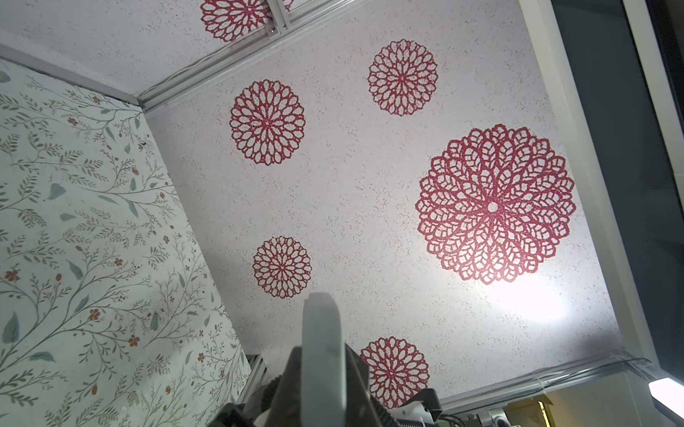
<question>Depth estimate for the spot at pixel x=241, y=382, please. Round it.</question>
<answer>Approximately 64 centimetres.</answer>
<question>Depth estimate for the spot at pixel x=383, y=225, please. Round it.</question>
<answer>Approximately 71 centimetres.</answer>
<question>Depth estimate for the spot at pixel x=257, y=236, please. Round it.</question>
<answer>Approximately 72 centimetres.</answer>
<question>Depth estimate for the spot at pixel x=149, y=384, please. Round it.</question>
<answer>Approximately 40 centimetres.</answer>
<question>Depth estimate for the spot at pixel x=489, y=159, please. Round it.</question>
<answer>Approximately 69 centimetres.</answer>
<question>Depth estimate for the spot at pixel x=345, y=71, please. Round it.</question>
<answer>Approximately 66 centimetres.</answer>
